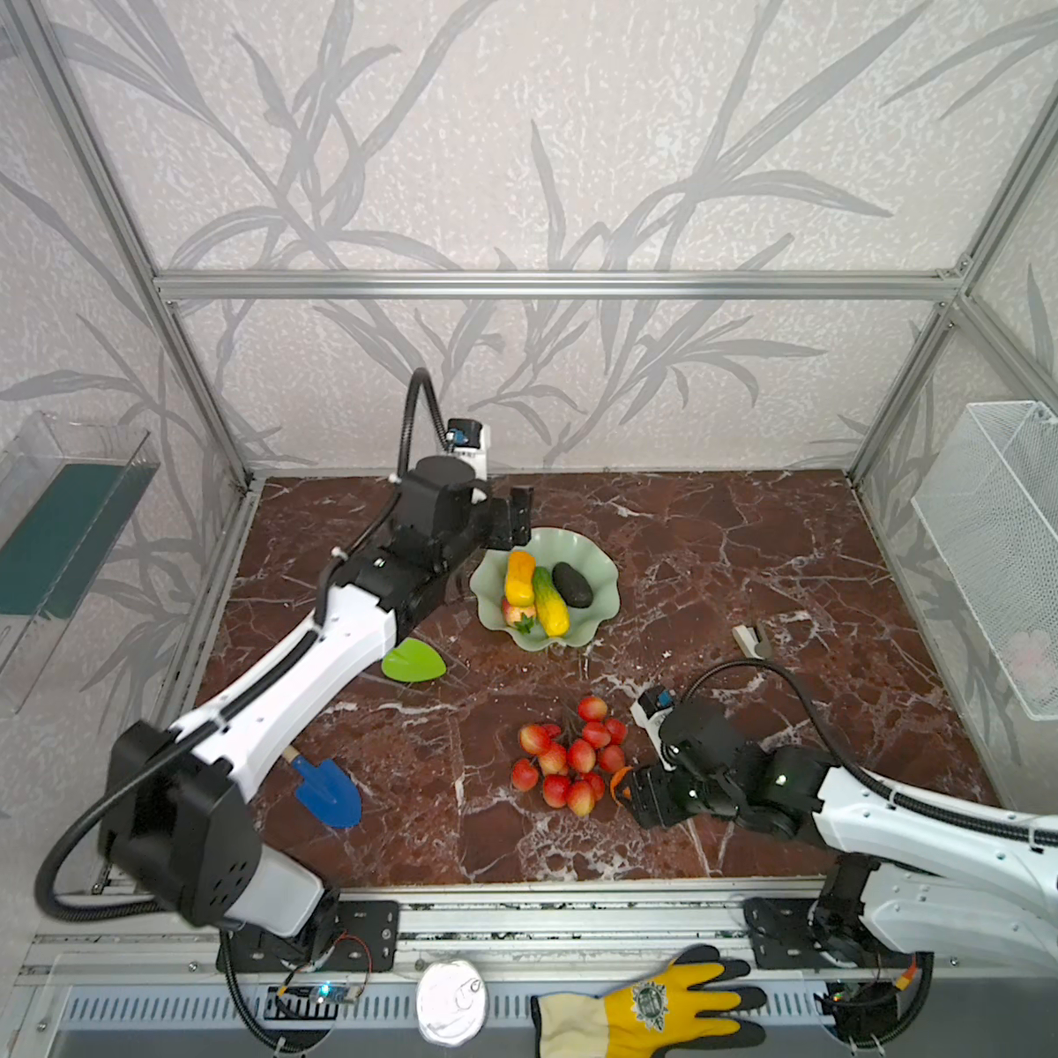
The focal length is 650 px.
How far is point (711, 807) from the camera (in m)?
0.691
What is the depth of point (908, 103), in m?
0.812
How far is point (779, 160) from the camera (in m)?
0.856
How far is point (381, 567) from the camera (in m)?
0.585
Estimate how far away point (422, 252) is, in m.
0.945
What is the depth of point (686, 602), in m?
1.060
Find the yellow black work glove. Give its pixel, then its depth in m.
(682, 1009), 0.693 m
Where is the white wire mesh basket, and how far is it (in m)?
(1056, 614), 0.802 m
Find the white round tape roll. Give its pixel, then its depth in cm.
(451, 994), 67.2 cm
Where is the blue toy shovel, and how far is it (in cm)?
(325, 786), 86.0 cm
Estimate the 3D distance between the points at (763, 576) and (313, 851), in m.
0.798
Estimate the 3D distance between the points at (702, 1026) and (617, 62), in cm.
108.2
